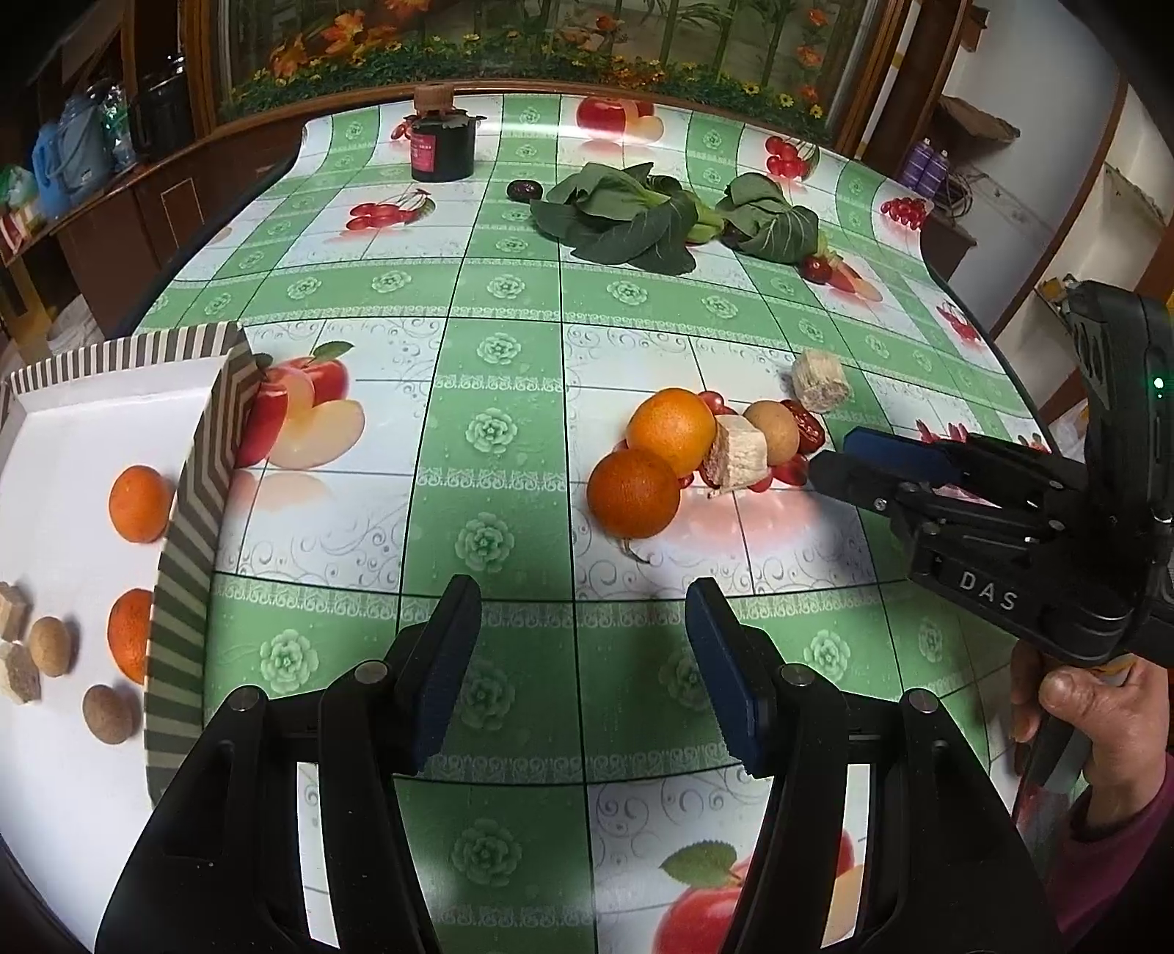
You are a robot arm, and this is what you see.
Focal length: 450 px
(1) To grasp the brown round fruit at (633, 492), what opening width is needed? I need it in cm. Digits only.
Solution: 2.9
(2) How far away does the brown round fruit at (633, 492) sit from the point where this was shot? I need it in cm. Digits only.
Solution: 14.0
